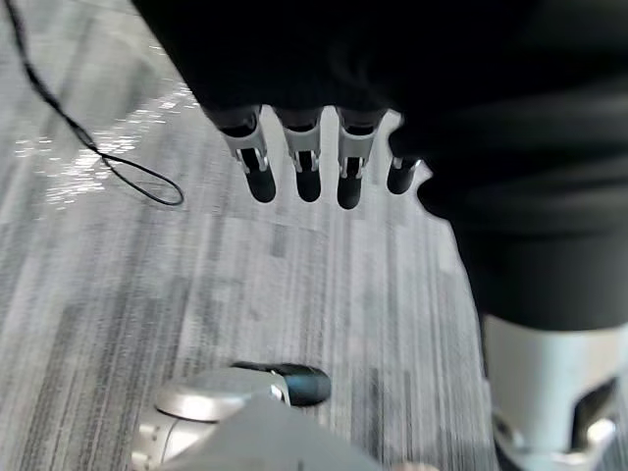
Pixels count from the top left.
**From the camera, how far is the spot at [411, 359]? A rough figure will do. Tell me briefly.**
Close to 62 centimetres.

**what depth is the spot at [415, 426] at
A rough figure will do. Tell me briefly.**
Maybe 58 centimetres.

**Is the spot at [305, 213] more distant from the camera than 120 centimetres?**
No.

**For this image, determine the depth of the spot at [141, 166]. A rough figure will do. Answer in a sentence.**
I'd say 61 centimetres.

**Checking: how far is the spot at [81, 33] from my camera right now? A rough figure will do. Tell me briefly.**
Roughly 67 centimetres from the viewpoint.

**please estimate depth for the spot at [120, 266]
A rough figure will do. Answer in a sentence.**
It's roughly 55 centimetres from the lens.

